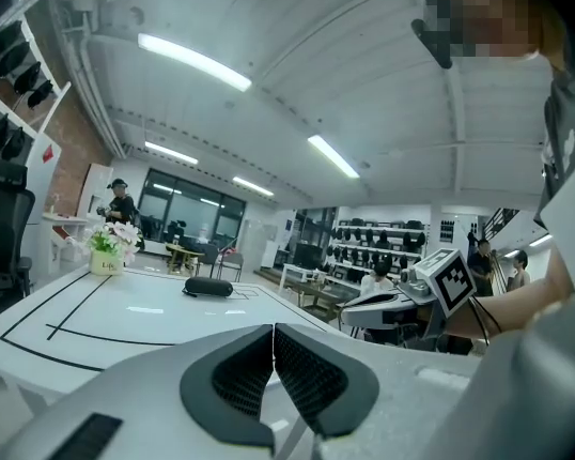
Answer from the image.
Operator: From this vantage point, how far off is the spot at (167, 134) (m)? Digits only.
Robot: 2.519
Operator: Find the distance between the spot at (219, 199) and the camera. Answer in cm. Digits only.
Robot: 489.5
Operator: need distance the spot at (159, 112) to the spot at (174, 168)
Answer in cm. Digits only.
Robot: 234.8
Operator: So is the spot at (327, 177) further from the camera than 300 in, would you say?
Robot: No
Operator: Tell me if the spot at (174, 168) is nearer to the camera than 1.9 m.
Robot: No
